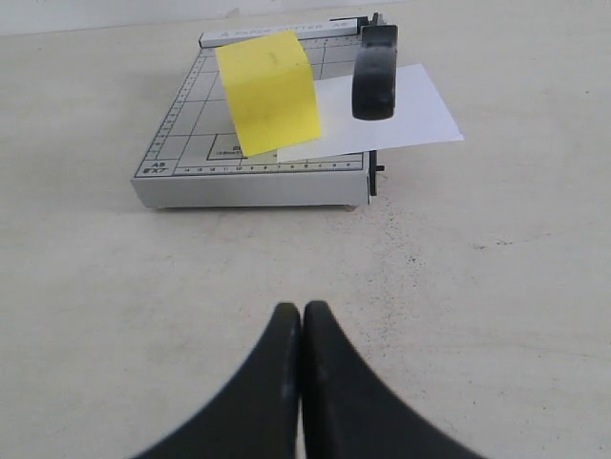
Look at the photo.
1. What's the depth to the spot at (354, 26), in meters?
Close to 0.462 m.
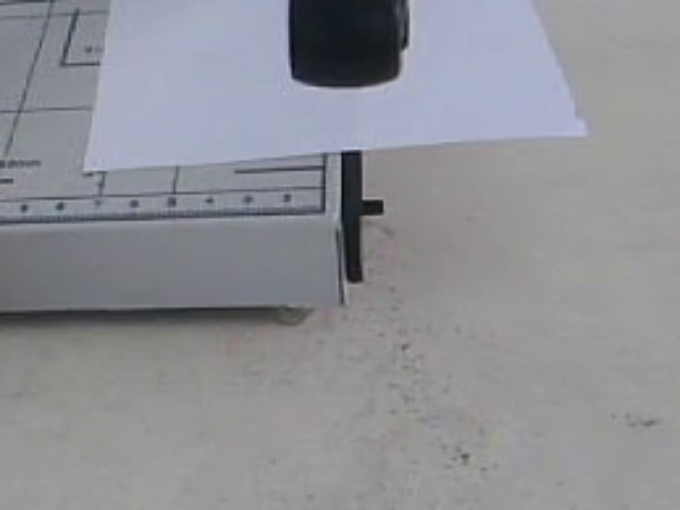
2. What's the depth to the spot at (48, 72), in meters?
Close to 0.384 m.
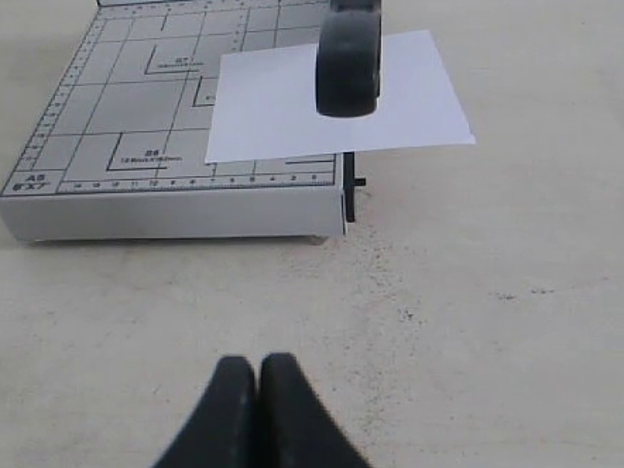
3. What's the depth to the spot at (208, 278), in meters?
Close to 0.345 m.
